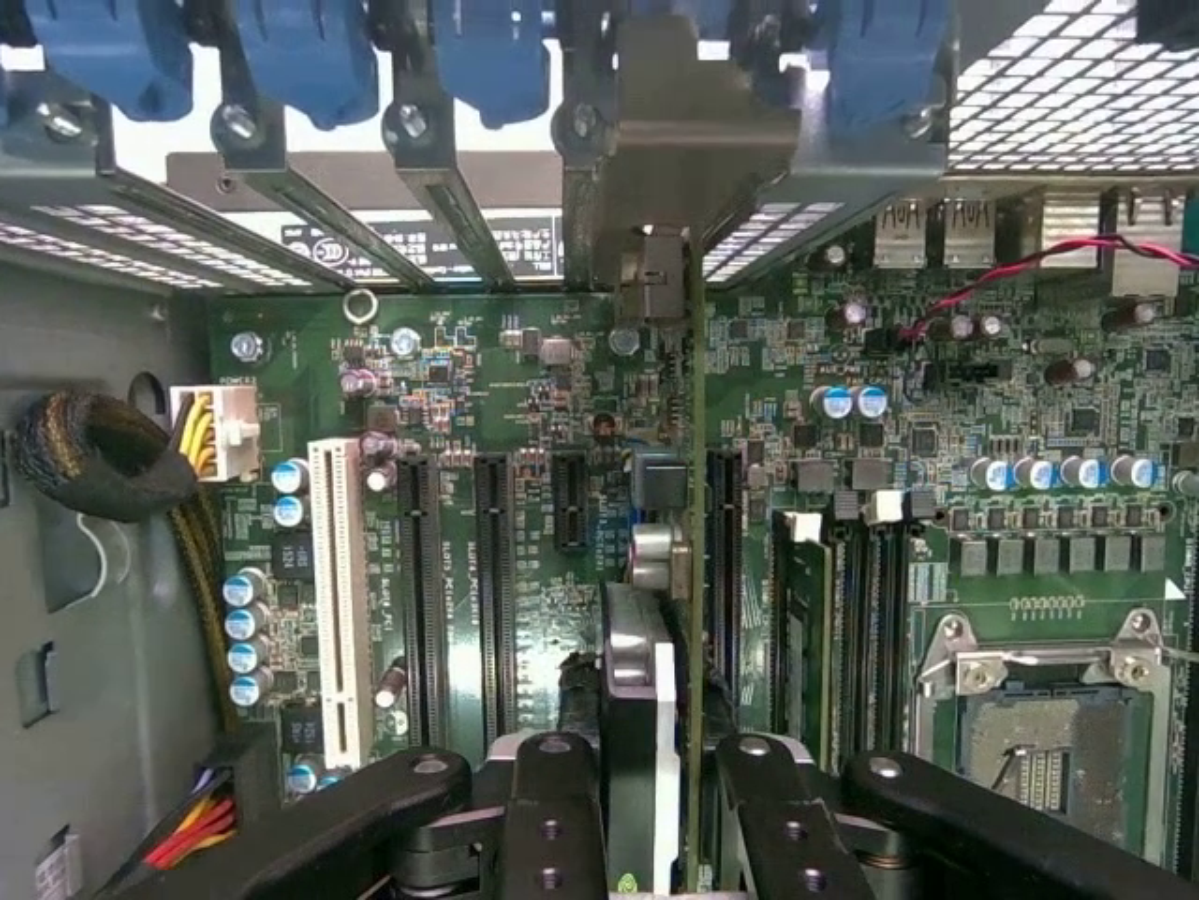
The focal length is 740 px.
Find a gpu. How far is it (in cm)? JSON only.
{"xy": [636, 685], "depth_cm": 12.0}
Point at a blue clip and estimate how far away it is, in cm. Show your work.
Location: (310, 57)
Edge pixels: (248, 65), (377, 65)
Size in pixels = 377 - 248 = 129 px
Physical size ≈ 1.3 cm
Distance from the camera = focal length · physical size / size in pixels = 740 · 1.3 / 129 = 7.5 cm
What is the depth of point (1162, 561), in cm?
20.3
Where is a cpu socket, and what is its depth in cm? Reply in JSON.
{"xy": [1050, 720], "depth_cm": 21.0}
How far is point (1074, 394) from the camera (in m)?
0.204
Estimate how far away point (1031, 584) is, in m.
0.208
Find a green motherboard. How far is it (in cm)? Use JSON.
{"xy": [488, 375], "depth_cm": 19.7}
